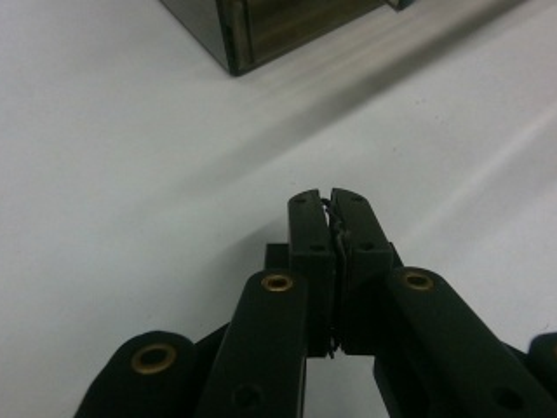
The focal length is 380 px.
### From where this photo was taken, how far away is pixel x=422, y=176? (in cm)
13.9 cm

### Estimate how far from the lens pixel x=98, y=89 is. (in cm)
16.4 cm

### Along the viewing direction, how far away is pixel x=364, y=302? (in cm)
7.9 cm

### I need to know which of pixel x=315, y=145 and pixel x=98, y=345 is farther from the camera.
pixel x=315, y=145

